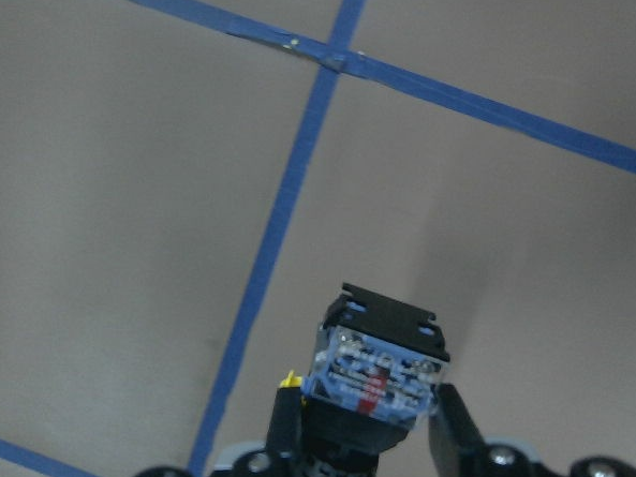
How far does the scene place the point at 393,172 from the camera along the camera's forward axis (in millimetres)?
230

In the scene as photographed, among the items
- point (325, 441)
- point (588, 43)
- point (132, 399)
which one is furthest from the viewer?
point (132, 399)

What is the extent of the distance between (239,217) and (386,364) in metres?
0.125

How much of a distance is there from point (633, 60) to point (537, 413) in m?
0.166

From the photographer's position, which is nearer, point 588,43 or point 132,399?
point 588,43

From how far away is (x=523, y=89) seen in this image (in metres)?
0.219

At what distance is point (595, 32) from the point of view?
214mm

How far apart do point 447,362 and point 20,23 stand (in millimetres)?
244

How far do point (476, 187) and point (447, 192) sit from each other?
13 millimetres

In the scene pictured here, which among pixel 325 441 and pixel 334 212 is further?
pixel 334 212

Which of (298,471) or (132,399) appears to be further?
(132,399)

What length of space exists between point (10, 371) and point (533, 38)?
0.975 ft

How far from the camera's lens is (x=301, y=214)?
0.773ft

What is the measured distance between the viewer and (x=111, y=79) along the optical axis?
9.29 inches

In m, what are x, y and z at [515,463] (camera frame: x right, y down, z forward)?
(0.043, 0.049, 0.109)

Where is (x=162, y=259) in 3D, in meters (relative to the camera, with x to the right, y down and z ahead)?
(-0.075, 0.010, 0.243)

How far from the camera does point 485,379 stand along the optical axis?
237 millimetres

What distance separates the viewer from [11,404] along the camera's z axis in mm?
256

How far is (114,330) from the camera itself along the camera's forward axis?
0.248 metres

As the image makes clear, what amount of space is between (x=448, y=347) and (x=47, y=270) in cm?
19.9

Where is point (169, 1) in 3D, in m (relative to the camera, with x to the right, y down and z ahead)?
(-0.068, -0.109, 0.229)

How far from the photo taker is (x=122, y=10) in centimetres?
23.2

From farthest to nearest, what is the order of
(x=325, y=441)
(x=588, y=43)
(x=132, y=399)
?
(x=132, y=399) → (x=588, y=43) → (x=325, y=441)
